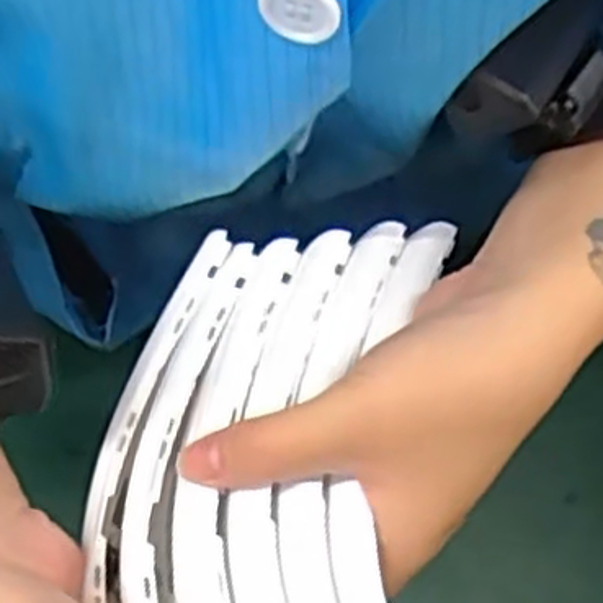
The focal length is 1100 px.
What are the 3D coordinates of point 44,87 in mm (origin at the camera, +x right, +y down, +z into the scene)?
(-76, -63, 329)

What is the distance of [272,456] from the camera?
31.6 cm

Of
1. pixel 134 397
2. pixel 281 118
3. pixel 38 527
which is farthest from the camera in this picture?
pixel 134 397

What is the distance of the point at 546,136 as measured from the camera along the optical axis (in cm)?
36.1

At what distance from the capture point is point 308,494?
32.5 cm

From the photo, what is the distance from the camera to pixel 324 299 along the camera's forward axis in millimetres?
369

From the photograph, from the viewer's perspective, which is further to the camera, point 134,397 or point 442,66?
point 134,397

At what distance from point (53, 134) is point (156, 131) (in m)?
0.047

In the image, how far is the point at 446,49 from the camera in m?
0.317

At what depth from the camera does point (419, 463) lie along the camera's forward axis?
317 millimetres

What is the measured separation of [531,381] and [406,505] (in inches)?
2.02

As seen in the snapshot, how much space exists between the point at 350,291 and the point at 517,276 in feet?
0.218

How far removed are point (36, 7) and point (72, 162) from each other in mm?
75

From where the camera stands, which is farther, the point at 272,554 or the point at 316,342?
the point at 316,342

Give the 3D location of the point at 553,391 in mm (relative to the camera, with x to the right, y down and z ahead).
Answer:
(74, 26, 324)

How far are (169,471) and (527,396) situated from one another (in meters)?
0.112

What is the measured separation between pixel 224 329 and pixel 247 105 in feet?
0.300

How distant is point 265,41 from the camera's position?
273mm

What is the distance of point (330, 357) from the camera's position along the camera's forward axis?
0.354 m

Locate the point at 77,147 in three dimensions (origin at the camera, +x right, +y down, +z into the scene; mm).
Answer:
(-71, -49, 353)

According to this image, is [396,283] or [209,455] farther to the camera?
[396,283]

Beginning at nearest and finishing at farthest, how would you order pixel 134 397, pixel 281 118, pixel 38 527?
pixel 281 118 → pixel 38 527 → pixel 134 397

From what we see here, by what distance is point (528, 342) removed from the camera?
1.043ft
